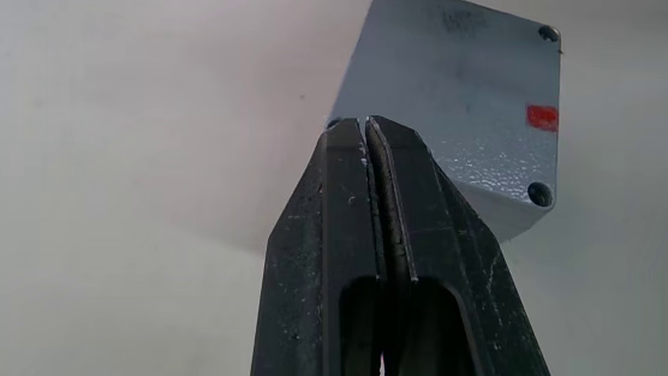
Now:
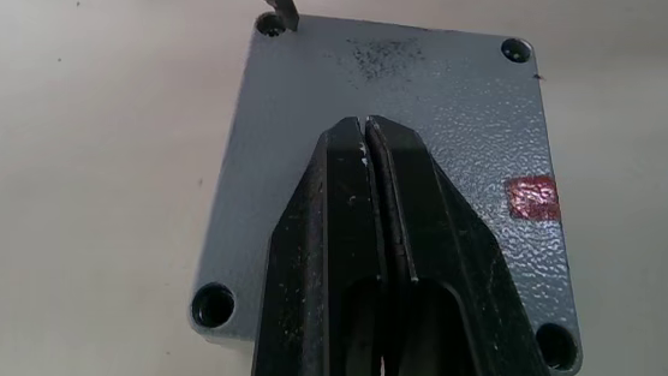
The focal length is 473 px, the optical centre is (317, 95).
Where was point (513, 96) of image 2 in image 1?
[540, 59]
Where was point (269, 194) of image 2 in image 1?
[374, 78]
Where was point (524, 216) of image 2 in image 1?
[534, 126]
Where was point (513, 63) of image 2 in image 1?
[545, 41]
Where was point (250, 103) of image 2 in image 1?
[367, 28]
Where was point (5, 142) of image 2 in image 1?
[168, 44]
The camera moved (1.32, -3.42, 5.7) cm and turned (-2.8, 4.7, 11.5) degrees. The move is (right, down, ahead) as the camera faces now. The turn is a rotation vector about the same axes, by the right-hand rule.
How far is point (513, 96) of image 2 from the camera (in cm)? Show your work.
In image 1: (540, 59)
Lens distortion: small
Corrected for the turn = (540, 59) rotated by (2.8, -4.7, -11.5) degrees = (482, -1)
Parallax in y = -1 - 96 = -97 px
Pixels from centre = -1 - 95 = -96 px
Depth = (focal length × move down - pixels from centre × move ahead) / parallax = (473 × (-3.42) - (-96) × 5.7) / (-97) = (-1617.66 - (-547.2)) / (-97) = -1070.46 / (-97) = 11.0 cm
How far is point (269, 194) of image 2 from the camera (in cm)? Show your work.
In image 1: (374, 78)
Lens distortion: small
Corrected for the turn = (374, 78) rotated by (2.8, -4.7, -11.5) degrees = (328, 48)
Parallax in y = 48 - 194 = -146 px
Pixels from centre = 48 - 95 = -47 px
Depth = (focal length × move down - pixels from centre × move ahead) / parallax = (473 × (-3.42) - (-47) × 5.7) / (-146) = (-1617.66 - (-267.9)) / (-146) = -1349.76 / (-146) = 9.2 cm
